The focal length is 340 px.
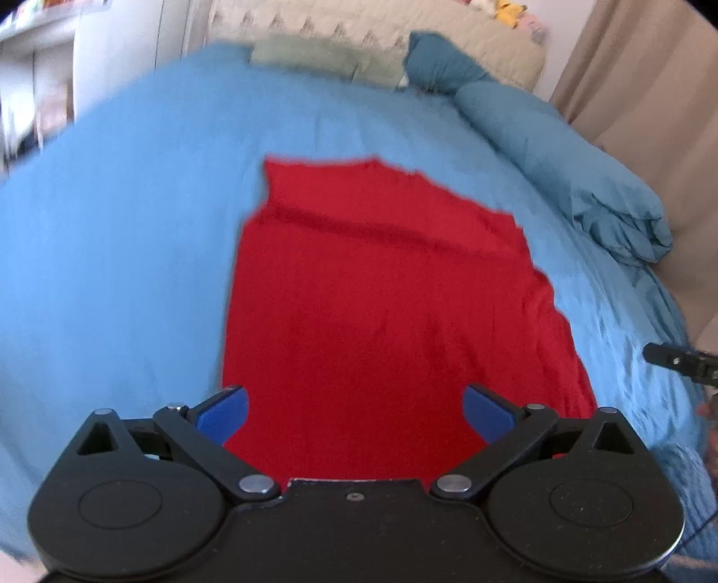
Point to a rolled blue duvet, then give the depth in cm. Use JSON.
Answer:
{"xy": [560, 147], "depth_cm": 72.8}

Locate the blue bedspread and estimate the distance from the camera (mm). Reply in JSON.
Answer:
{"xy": [134, 224], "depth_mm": 331}

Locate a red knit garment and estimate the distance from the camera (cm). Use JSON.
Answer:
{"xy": [381, 304], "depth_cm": 33.9}

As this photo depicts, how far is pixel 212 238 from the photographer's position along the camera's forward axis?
13.78 inches

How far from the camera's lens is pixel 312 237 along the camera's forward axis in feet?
1.25

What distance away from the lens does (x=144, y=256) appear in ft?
1.00

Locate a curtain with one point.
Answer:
(637, 80)

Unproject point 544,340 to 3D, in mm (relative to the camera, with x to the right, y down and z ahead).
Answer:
(234, 33, 370)

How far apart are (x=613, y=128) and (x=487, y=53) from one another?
2.927 ft

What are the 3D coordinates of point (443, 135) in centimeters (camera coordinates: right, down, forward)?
(25.9, -53.1, 87.2)

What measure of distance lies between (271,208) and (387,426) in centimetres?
29.7

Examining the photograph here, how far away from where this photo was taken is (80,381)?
0.665 feet

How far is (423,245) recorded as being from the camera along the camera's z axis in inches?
16.92

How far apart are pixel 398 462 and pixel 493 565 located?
214 mm

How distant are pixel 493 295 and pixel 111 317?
0.43 m

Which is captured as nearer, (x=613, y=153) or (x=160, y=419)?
(x=160, y=419)

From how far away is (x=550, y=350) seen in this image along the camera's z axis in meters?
0.36

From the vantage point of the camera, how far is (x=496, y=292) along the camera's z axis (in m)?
0.40

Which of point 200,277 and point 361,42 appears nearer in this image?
point 200,277

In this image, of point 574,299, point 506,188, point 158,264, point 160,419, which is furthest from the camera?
point 506,188

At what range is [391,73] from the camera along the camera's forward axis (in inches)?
44.56
